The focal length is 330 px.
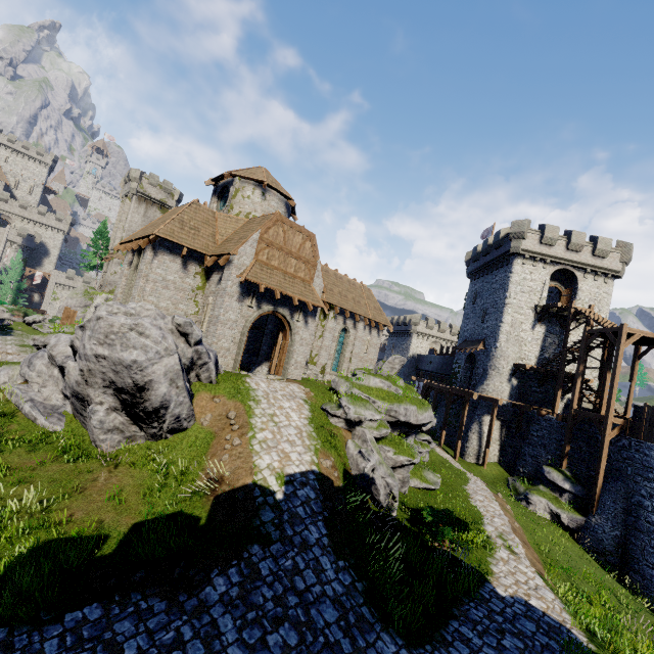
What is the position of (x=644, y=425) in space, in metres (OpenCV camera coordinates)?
(18.77, 5.83, 19.34)

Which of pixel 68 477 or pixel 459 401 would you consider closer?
pixel 68 477

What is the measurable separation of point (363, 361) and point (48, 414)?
2218cm

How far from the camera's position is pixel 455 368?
39.4 meters

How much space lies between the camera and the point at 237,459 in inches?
440

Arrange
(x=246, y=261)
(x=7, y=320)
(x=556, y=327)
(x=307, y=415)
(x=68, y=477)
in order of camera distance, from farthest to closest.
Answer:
(x=7, y=320), (x=556, y=327), (x=246, y=261), (x=307, y=415), (x=68, y=477)

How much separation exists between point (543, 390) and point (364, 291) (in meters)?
19.0

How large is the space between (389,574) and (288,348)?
12.6m

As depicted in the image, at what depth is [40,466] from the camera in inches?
428

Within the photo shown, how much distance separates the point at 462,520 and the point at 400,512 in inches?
112

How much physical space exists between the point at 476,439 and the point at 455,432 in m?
4.75

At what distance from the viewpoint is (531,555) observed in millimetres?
14438

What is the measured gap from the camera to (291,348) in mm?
19781

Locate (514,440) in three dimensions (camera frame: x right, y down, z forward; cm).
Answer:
(1618, 983, 2822)

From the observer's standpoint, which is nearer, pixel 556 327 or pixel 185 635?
pixel 185 635

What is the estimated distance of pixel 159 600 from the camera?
22.7 ft

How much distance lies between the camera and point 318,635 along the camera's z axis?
6723mm

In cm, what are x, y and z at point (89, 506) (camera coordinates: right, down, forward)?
(-697, 526, 959)

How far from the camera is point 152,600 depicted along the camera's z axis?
22.7 feet

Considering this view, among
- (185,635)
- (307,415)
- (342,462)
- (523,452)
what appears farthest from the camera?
(523,452)

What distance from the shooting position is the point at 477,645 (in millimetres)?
8039

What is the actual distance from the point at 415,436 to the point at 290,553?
16.8 meters

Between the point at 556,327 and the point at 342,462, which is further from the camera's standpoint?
the point at 556,327
